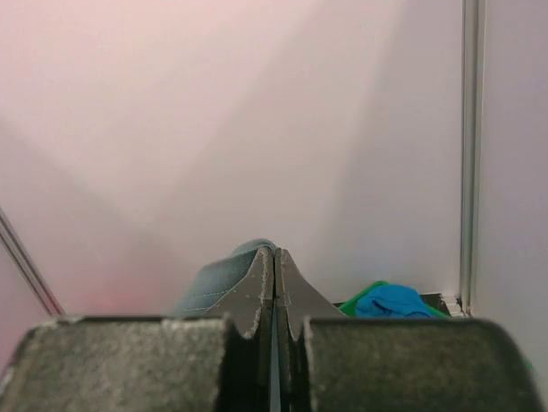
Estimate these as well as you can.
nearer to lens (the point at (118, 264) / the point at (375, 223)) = the point at (375, 223)
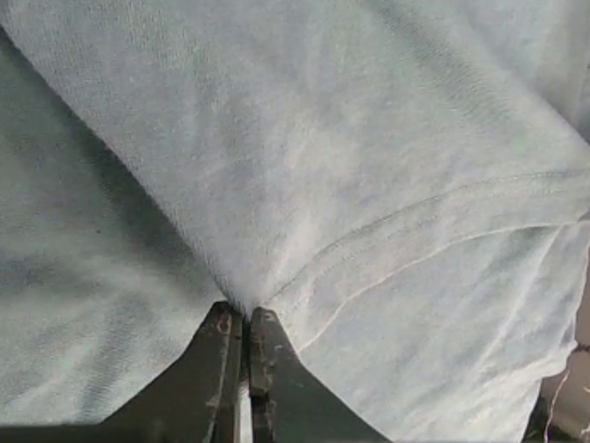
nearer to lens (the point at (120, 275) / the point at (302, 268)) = the point at (120, 275)
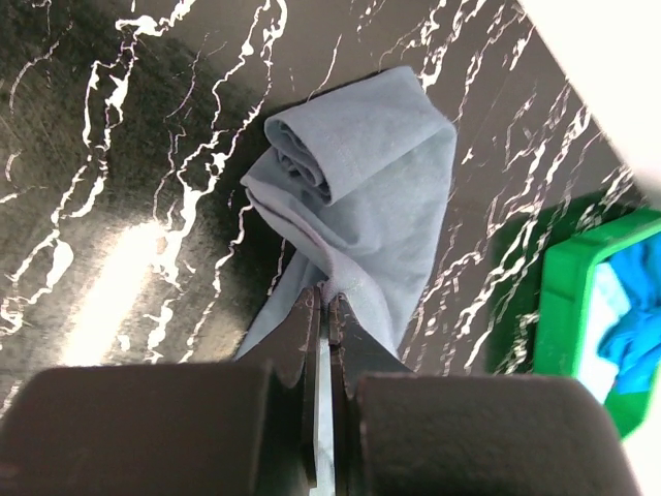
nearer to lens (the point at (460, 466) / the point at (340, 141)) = the point at (460, 466)
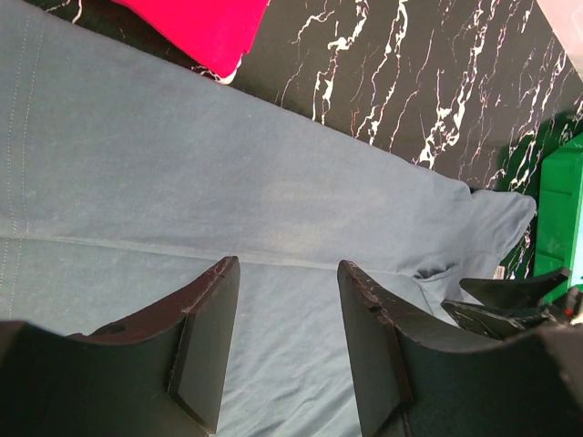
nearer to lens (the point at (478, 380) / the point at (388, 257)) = the point at (478, 380)
